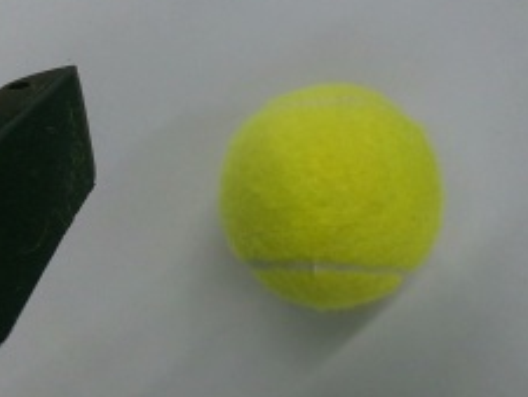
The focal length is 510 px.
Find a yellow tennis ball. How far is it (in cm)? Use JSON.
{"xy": [329, 191], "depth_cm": 12.5}
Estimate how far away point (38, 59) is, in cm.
20.4
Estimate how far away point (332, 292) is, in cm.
13.4
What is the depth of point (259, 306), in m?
0.17
